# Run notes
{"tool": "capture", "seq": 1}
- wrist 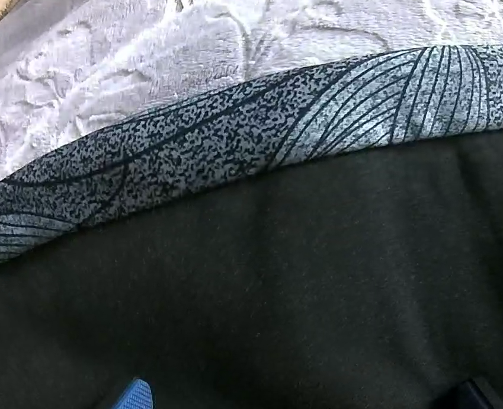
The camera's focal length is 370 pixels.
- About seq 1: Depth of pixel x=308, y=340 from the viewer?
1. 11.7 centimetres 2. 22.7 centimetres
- 1
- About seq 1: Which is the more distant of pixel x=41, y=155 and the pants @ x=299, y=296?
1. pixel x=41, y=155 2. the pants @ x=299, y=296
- 1
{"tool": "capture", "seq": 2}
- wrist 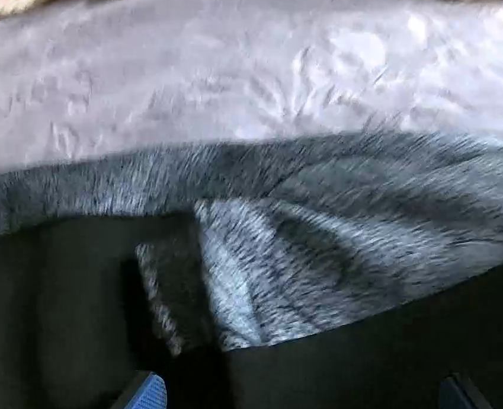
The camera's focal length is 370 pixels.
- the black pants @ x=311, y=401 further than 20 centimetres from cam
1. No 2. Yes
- 1
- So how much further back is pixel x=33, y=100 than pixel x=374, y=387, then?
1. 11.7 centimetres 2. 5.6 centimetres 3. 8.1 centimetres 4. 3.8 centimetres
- 3
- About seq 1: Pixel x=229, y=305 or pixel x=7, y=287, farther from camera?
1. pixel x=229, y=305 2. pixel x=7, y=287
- 2
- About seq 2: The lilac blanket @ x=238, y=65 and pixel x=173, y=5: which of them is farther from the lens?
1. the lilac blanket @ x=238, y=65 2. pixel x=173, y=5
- 2
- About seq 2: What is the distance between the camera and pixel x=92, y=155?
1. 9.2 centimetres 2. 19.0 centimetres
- 2
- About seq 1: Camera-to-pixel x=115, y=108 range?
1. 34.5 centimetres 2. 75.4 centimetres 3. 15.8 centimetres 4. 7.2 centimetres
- 3
